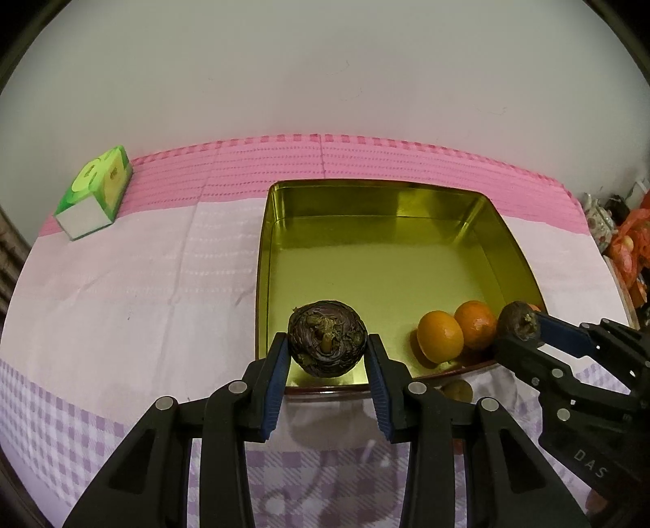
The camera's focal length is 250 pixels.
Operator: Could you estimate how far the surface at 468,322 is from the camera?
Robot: Approximately 0.170m.
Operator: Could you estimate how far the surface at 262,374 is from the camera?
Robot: Approximately 0.087m.
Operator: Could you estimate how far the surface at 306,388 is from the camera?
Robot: Approximately 0.126m.
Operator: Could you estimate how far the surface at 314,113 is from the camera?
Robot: Approximately 0.332m.
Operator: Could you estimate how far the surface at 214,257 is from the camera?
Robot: Approximately 0.226m.
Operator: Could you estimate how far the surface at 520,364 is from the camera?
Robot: Approximately 0.101m.
